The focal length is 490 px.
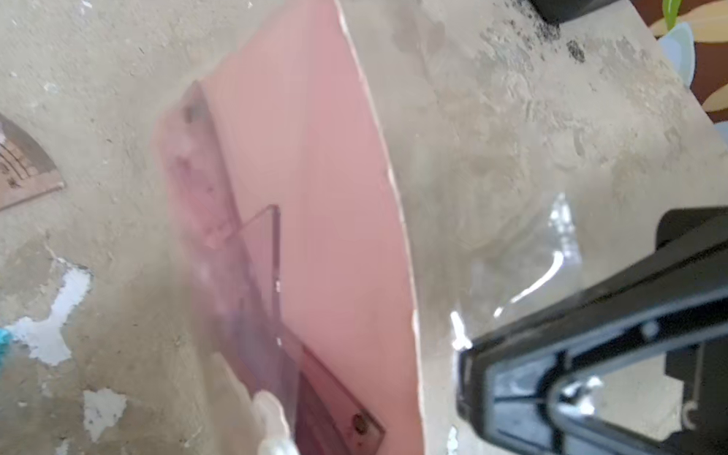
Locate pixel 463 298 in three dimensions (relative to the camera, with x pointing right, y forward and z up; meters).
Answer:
(0.048, 0.248, -0.034)

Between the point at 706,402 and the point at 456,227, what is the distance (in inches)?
6.17

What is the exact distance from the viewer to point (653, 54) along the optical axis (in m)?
0.49

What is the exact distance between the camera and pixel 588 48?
428mm

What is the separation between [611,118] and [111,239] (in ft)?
1.19

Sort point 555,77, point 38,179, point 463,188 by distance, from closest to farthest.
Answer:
point 38,179 < point 463,188 < point 555,77

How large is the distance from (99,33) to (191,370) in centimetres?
13.8

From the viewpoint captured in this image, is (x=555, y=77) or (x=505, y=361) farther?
(x=555, y=77)

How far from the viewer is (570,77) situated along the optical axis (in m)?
0.40

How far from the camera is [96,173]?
17.7 cm

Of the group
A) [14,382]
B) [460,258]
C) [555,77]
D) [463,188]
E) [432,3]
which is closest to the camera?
[14,382]

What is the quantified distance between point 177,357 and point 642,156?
1.212 feet

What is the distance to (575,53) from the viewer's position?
413mm

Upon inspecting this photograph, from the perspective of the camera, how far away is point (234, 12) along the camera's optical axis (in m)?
0.25

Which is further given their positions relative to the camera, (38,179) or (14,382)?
(38,179)

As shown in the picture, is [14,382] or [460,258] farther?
[460,258]

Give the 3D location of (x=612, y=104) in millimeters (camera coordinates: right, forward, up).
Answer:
(183, 412, 83)

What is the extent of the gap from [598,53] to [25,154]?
41.5cm

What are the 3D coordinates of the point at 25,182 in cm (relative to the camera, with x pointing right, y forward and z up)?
(-11.9, 16.2, 1.5)

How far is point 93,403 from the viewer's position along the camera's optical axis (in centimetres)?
14.4

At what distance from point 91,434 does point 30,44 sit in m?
0.14

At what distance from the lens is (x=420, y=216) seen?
0.26 meters

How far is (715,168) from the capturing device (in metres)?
0.46
